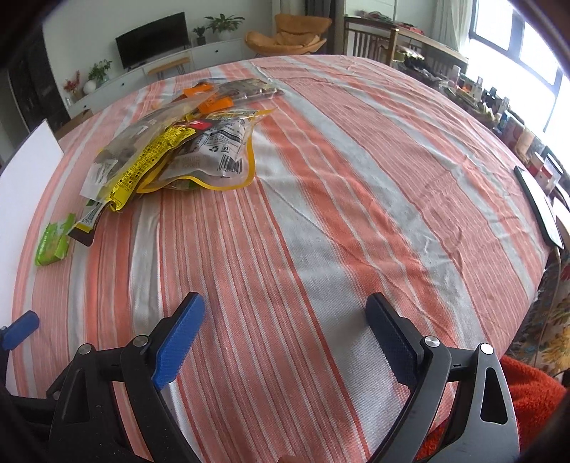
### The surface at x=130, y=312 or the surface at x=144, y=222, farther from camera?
The more distant is the surface at x=144, y=222.

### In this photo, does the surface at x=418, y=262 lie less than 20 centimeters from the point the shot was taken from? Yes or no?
Yes.

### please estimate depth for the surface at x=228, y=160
That's 15.2 centimeters.

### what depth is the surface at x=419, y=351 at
Estimated at 6.1 centimeters.

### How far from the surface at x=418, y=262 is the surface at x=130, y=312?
That's roughly 19.0 centimeters.

